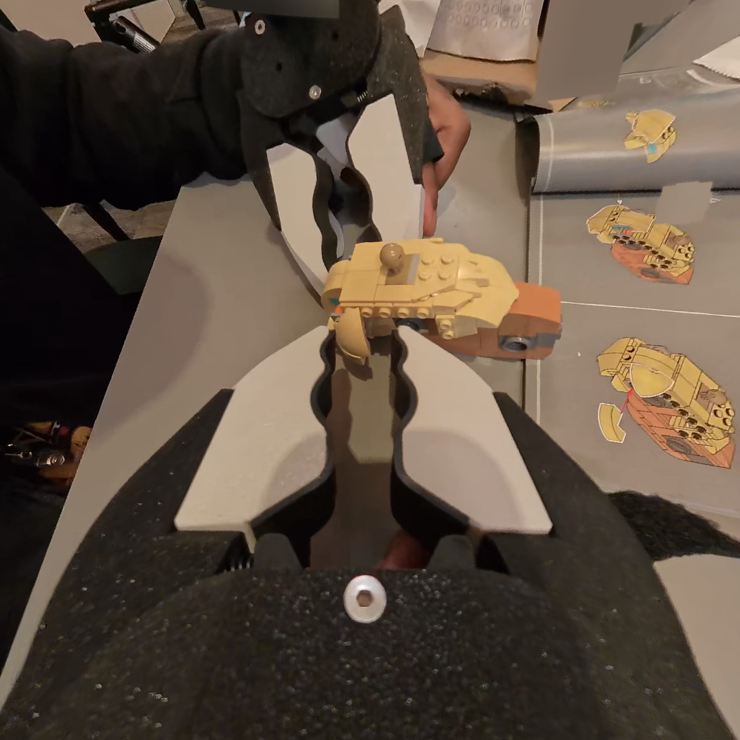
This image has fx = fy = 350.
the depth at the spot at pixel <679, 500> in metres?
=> Estimated at 0.144 meters.
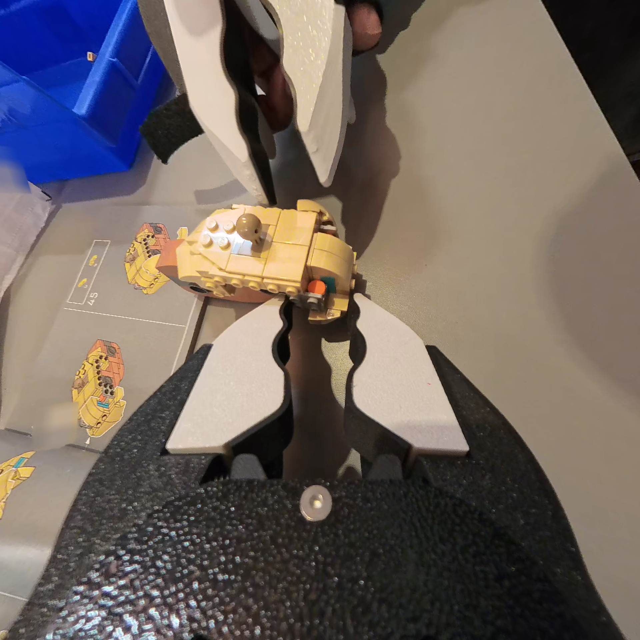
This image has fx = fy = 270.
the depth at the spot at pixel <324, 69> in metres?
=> Estimated at 0.100 meters.
